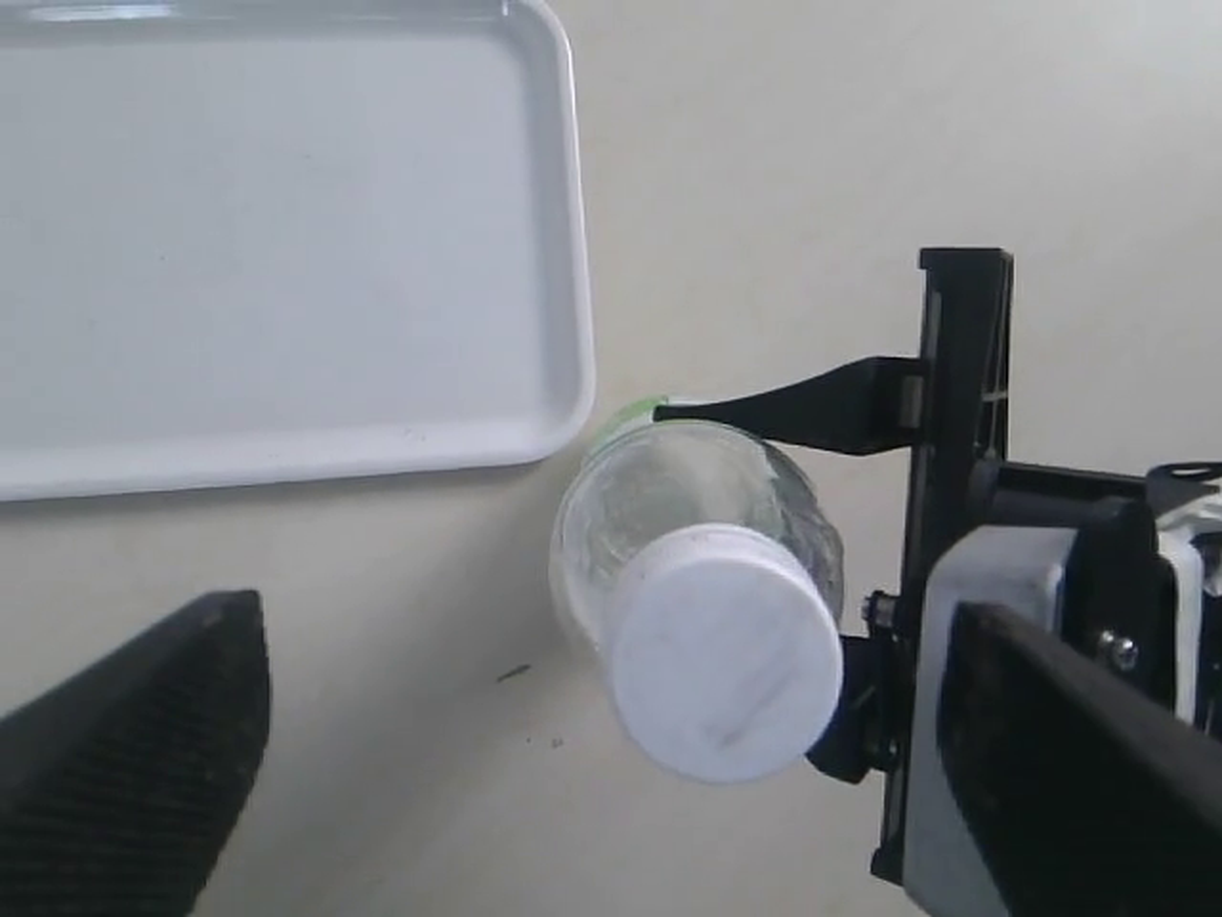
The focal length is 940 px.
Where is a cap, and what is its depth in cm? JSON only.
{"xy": [722, 658], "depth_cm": 14.7}
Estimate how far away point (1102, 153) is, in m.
0.411
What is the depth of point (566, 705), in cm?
37.5
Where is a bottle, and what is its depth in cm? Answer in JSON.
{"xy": [697, 554], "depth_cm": 14.8}
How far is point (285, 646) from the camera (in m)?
0.368
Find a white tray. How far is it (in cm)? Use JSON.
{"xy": [294, 239], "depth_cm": 37.8}
